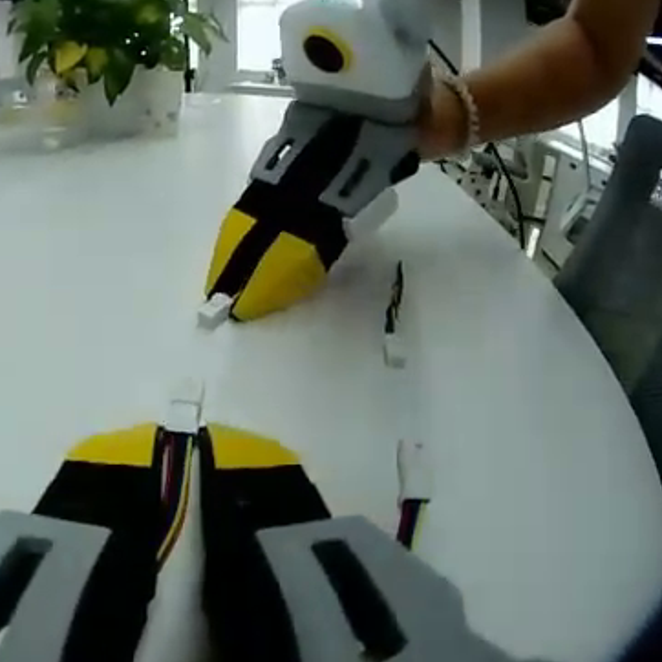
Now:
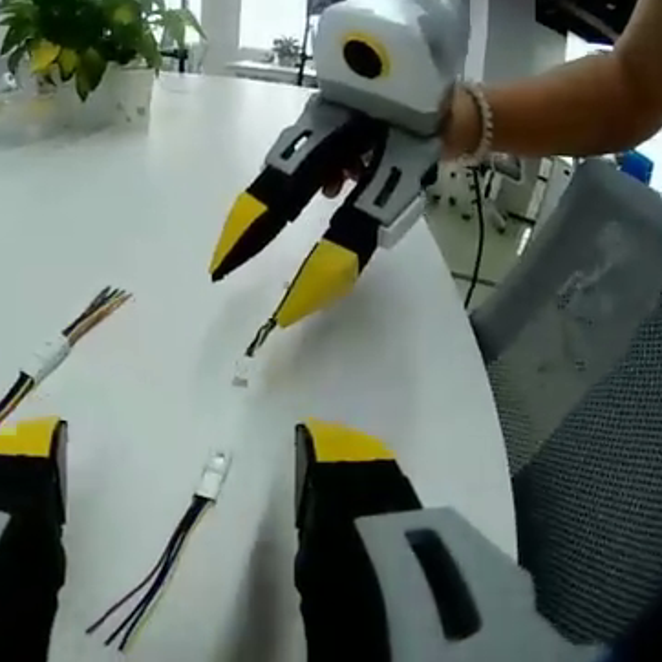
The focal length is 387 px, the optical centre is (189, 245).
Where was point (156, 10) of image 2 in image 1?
[180, 12]
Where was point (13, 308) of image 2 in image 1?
[81, 307]
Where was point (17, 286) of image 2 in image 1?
[79, 283]
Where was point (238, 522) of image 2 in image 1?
[452, 523]
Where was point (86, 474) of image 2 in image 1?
hidden
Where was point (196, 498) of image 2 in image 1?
[401, 508]
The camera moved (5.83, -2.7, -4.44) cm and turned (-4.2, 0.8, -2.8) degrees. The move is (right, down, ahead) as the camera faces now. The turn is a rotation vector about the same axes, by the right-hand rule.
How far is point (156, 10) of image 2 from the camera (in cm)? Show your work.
Same point in image 1: (180, 12)
Lens distortion: too large to triangulate
Depth by eye ≈ 59.5 cm
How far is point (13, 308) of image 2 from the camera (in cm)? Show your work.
Same point in image 1: (81, 307)
Lens distortion: too large to triangulate
Depth by eye ≈ 24.0 cm
